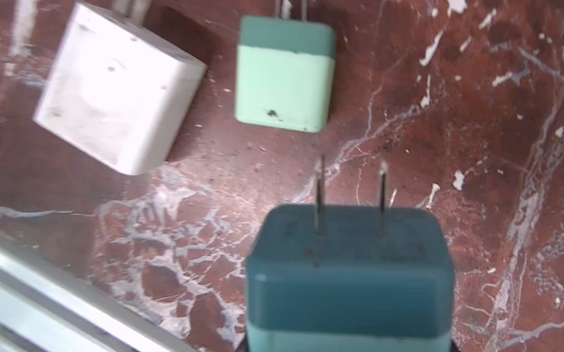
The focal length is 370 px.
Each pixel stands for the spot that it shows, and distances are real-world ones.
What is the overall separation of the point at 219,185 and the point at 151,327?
0.090m

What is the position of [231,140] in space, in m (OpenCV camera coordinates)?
(-0.025, -0.018, 0.203)

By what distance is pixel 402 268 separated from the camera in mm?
69

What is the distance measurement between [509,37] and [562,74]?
0.030m

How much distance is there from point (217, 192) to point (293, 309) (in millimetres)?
142

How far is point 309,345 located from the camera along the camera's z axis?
75mm

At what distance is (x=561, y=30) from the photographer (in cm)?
15.1

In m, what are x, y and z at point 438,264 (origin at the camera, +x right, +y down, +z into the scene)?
(0.030, 0.016, 0.068)

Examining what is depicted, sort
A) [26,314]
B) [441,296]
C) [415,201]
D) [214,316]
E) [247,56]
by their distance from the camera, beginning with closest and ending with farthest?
[441,296] → [247,56] → [415,201] → [214,316] → [26,314]

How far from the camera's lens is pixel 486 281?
184 mm

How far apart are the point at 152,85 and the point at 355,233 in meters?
0.128

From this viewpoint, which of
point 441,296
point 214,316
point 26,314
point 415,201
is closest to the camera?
point 441,296

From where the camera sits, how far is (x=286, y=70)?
16.1cm

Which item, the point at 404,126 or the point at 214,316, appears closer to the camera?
the point at 404,126

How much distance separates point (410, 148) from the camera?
0.180m

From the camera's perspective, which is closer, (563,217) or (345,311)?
(345,311)

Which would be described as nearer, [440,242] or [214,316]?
[440,242]

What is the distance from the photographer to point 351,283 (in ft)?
0.231

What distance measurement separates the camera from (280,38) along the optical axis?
0.160m

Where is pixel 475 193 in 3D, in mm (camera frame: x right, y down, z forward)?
(97, 9, 176)

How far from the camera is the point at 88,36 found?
17.6 centimetres

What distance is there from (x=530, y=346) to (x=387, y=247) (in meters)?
0.170

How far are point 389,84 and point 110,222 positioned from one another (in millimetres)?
169
